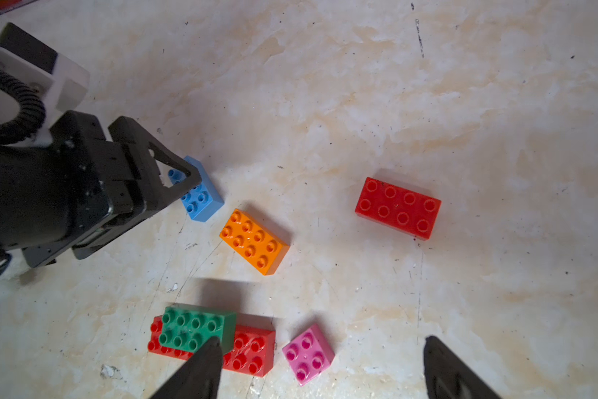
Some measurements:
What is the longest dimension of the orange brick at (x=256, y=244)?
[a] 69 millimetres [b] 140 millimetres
[a]

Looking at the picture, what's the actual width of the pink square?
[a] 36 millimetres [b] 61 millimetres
[a]

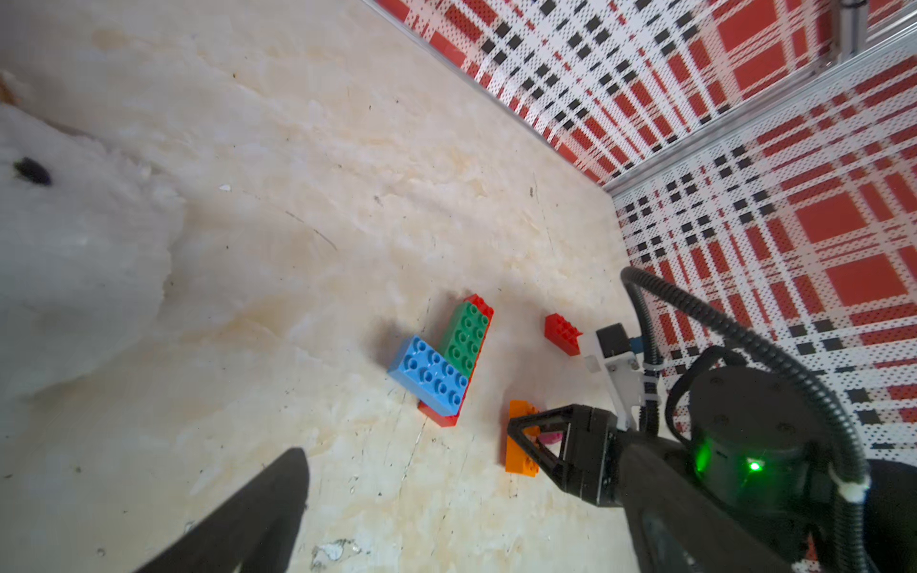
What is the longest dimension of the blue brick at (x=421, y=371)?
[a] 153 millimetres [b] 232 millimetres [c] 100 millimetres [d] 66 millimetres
[d]

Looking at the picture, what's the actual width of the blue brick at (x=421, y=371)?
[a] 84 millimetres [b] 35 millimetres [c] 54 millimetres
[b]

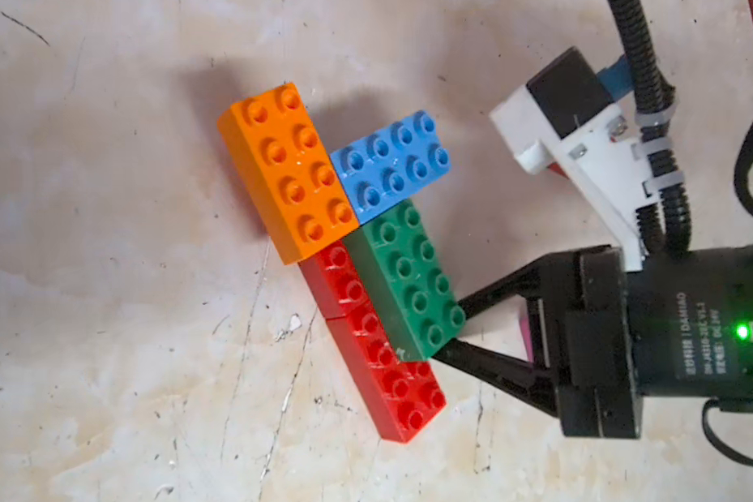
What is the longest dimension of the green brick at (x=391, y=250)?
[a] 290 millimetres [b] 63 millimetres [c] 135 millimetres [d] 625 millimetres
[b]

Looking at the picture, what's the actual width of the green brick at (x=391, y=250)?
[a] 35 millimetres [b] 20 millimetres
[a]

